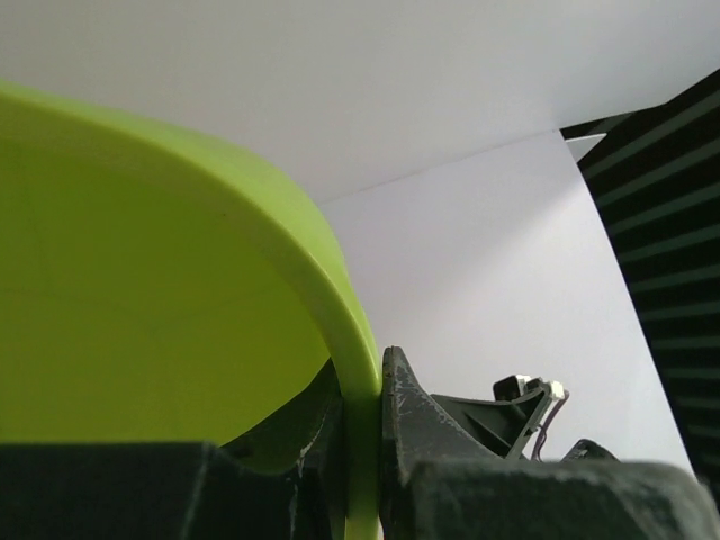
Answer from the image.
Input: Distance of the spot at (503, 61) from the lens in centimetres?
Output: Around 53.5 cm.
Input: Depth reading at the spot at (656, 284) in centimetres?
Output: About 217.8 cm.
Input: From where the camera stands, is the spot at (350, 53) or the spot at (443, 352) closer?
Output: Pretty sure it's the spot at (350, 53).
